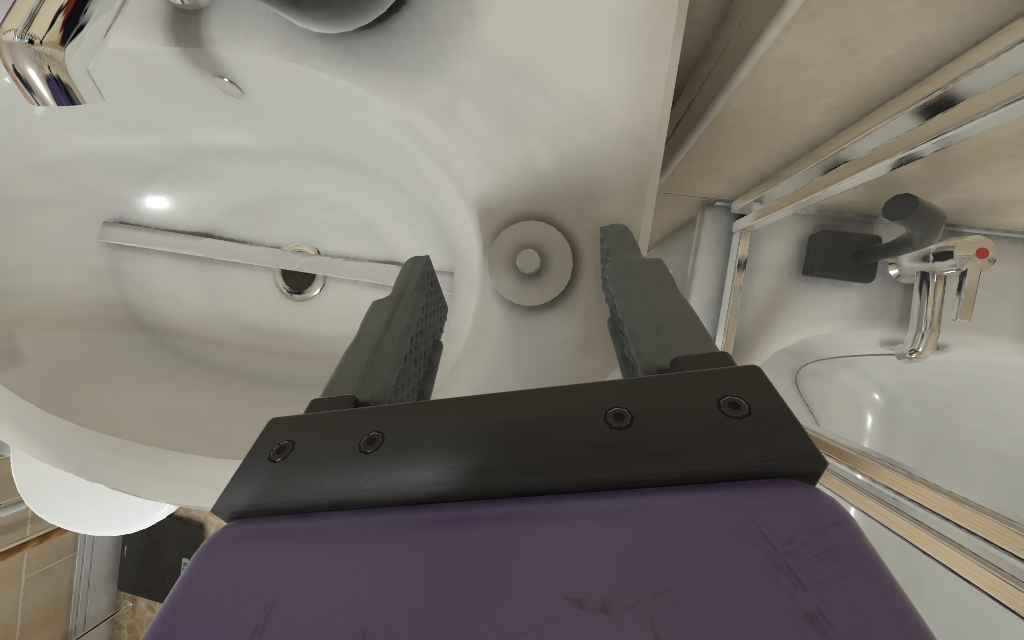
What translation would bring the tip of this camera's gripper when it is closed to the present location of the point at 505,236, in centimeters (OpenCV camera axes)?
(-0.6, -2.3, 4.0)

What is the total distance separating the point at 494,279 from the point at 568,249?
4.1cm

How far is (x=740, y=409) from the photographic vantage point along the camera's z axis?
0.188 ft

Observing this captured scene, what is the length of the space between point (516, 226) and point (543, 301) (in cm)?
4.1

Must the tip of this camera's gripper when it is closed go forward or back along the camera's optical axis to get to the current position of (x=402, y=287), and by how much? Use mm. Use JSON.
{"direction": "back", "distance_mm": 23}

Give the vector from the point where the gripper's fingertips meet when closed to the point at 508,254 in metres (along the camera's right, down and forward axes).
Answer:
(-0.004, -0.014, 0.040)

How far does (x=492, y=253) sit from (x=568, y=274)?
0.041 metres

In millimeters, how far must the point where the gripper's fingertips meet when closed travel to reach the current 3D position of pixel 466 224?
103

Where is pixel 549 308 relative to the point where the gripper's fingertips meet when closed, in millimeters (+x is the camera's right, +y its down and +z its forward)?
(18, 14, 45)

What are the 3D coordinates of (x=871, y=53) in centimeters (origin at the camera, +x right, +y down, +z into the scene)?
(21.2, -15.7, 21.8)

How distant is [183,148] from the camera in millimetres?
315

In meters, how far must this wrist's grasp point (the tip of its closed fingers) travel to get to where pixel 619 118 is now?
0.106

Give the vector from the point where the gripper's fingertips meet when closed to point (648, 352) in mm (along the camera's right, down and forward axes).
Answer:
(29, 28, -67)

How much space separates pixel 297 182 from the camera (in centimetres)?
32.7

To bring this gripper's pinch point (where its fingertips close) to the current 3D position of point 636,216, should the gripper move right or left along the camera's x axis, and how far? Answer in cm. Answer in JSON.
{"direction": "right", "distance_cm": 6.2}

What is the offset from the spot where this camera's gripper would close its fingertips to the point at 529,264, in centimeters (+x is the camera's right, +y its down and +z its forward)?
(0.6, -0.7, 2.9)

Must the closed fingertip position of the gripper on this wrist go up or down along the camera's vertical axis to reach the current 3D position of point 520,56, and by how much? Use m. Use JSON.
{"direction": "up", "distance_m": 0.120}

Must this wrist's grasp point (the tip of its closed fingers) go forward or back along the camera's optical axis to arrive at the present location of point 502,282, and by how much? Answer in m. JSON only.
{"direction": "forward", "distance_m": 0.041}

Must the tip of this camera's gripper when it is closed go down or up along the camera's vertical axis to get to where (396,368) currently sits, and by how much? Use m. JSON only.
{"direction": "down", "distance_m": 0.033}

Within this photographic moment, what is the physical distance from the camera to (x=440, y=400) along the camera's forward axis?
0.232 feet
